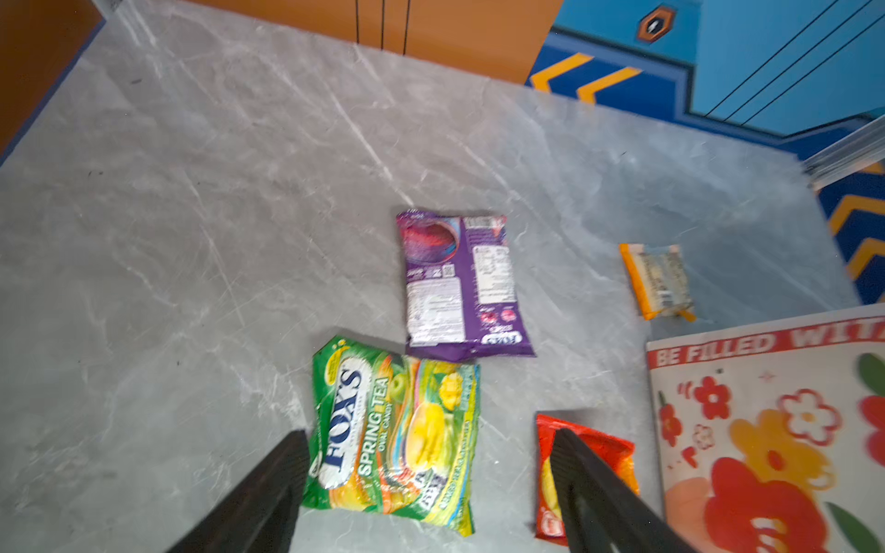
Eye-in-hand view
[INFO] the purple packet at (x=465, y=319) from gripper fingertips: 0.232 m
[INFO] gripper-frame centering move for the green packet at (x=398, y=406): Left by 0.028 m; down by 0.137 m
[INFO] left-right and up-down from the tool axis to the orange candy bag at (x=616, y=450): Right by 0.170 m; down by 0.175 m
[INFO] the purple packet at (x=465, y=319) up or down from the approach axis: Down
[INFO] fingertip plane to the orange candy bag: 0.120 m
